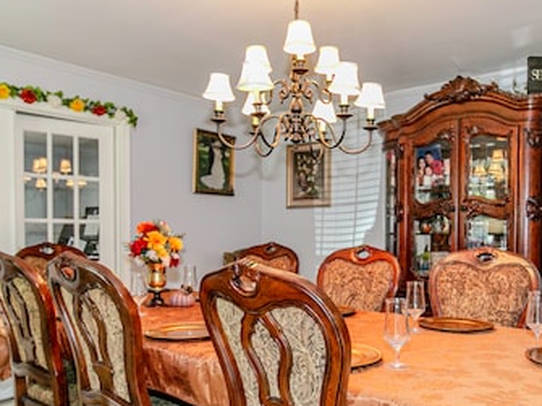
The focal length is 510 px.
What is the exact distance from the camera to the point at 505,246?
124 inches

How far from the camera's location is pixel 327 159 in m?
4.73

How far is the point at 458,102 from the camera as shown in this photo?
11.1 feet

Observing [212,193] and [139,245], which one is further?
[212,193]

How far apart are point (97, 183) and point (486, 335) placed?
124 inches

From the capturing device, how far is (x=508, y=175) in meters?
3.16

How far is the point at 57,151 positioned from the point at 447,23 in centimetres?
277

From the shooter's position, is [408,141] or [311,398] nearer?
[311,398]

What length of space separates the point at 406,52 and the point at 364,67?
1.30 feet

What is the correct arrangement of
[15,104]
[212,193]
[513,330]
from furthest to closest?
[212,193], [15,104], [513,330]

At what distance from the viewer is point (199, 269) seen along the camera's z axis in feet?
15.2

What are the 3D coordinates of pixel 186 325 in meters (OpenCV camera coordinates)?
(-0.33, 0.50, 2.06)

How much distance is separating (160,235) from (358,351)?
4.40ft

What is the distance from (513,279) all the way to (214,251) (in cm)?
304

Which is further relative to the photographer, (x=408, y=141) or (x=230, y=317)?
(x=408, y=141)

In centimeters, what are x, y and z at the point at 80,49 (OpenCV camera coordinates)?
(-120, -96, 353)

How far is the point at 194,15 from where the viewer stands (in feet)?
9.53

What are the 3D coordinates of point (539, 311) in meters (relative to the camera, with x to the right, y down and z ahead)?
(0.86, 0.35, 1.55)

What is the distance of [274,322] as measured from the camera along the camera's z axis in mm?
1231

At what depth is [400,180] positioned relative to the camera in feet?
12.0

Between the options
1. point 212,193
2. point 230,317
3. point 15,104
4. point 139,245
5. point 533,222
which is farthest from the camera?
point 212,193

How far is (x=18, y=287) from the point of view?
208 centimetres

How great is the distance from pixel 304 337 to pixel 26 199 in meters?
3.12
